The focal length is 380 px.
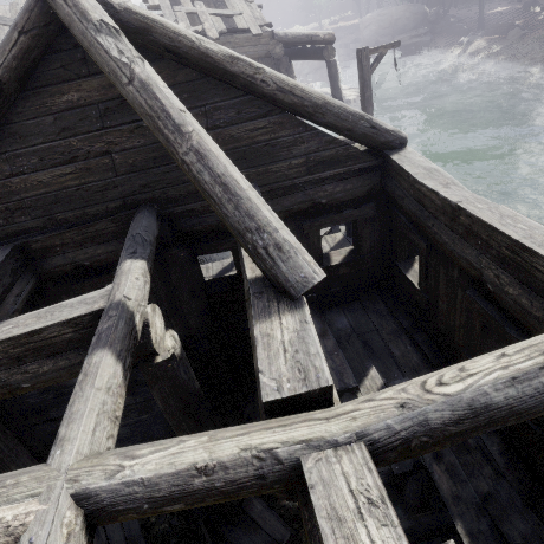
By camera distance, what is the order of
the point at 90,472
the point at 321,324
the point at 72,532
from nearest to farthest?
the point at 72,532, the point at 90,472, the point at 321,324

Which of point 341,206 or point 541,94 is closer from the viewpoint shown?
point 341,206

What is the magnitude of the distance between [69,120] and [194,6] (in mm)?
11327

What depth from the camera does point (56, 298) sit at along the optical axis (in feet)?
21.9

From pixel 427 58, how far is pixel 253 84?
36.4 m

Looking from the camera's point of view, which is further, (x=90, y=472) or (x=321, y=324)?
(x=321, y=324)

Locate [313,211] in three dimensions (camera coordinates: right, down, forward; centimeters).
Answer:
(73, -110, 667)

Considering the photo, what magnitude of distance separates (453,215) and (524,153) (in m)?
16.4

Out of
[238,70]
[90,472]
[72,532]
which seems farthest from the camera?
[238,70]

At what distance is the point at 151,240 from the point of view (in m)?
5.12

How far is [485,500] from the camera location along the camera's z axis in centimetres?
480

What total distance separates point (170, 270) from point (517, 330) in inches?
198

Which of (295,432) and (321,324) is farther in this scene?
(321,324)

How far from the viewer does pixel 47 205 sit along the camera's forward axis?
18.7 ft

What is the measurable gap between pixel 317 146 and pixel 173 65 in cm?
242

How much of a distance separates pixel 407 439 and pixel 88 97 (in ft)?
17.9

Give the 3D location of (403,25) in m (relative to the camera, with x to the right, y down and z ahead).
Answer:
(14.07, -26.48, 39.20)

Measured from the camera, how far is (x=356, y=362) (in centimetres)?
671

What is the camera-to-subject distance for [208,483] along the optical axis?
2337 millimetres

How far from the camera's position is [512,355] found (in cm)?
250

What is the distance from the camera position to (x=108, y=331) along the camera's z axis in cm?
345

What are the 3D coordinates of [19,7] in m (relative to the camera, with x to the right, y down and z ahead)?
(-9.50, -9.95, 13.04)

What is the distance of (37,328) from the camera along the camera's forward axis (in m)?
3.78
